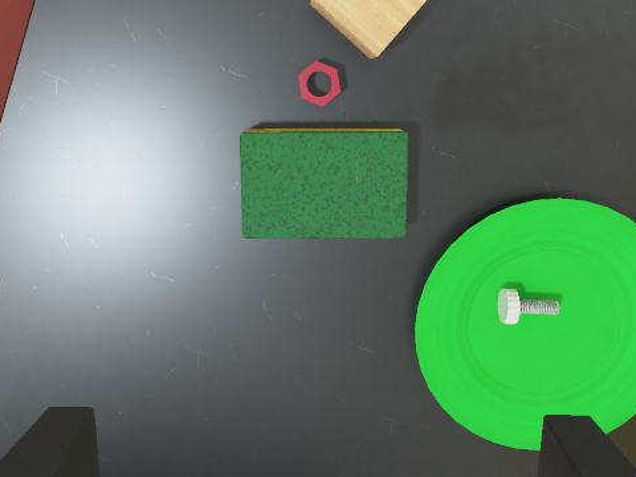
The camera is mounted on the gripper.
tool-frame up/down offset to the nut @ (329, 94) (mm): up: 54
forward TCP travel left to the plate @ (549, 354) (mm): 305
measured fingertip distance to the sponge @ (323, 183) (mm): 285
